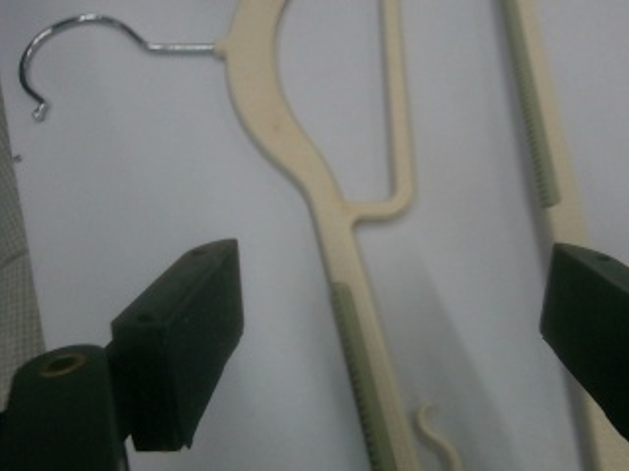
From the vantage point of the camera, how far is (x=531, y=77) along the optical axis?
16.0 centimetres

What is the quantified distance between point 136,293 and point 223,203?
4.1 cm

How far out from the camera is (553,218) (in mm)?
137

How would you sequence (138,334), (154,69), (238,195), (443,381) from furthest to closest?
(154,69)
(238,195)
(443,381)
(138,334)

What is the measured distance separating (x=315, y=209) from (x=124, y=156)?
0.245ft

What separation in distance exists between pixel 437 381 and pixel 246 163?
3.91 inches

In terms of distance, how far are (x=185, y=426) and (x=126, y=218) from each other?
0.10 meters

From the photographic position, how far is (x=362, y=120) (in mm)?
162

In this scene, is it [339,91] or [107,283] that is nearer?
[107,283]

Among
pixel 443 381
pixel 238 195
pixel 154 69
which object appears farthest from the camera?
pixel 154 69

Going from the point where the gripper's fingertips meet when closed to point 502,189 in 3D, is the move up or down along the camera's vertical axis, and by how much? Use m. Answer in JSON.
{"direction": "up", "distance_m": 0.025}

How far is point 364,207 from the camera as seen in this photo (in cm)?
14.5

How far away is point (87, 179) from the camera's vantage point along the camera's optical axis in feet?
0.53

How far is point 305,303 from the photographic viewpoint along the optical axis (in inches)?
5.47

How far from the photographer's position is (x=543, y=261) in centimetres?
13.8

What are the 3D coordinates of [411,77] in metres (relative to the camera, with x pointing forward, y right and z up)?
(0.168, 0.039, 0.063)

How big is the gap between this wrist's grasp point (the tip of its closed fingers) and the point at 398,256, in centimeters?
3.2

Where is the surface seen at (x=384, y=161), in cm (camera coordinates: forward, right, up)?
(15.5, 2.6, 2.7)

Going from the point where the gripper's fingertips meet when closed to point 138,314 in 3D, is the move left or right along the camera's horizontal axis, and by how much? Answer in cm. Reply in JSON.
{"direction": "left", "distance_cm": 4.7}

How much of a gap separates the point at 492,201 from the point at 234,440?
0.12m

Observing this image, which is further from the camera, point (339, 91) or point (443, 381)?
point (339, 91)

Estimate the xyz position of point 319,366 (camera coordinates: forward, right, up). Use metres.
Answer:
(0.131, 0.002, -0.040)

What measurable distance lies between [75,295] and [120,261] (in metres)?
0.02

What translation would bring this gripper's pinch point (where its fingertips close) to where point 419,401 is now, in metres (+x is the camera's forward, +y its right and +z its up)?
(0.014, 0.013, -0.041)

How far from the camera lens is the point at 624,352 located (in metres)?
0.07

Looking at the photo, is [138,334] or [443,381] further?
[443,381]

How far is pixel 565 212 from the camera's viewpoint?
13.8cm
